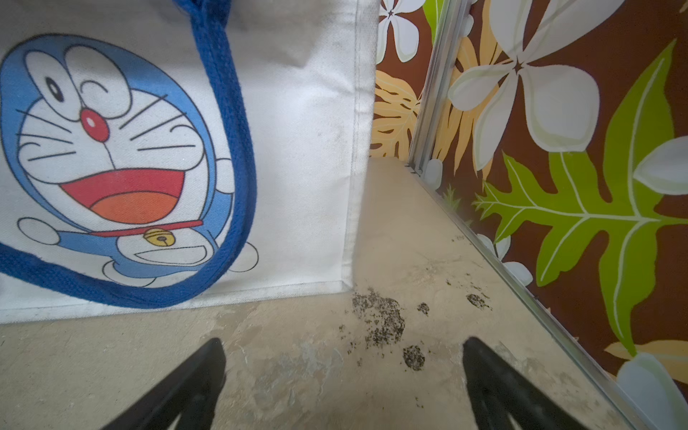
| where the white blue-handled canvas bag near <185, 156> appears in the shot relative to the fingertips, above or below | Above |
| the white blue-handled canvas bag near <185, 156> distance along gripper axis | 3 inches |
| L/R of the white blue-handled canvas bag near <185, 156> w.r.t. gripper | Left |
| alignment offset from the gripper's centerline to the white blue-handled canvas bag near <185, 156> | Left: 4 inches and up: 2 inches |
